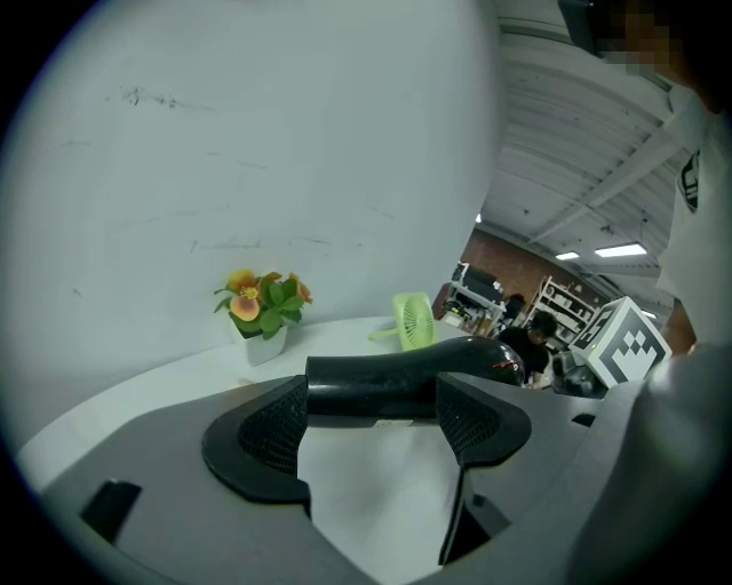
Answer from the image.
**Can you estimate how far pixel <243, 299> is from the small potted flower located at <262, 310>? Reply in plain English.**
Best guess: 2.4 cm.

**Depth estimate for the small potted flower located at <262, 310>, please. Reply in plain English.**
Looks like 17.2 cm.

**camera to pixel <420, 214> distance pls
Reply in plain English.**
That's 50.0 cm.

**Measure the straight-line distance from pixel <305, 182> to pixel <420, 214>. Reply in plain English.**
About 39.5 cm apart.

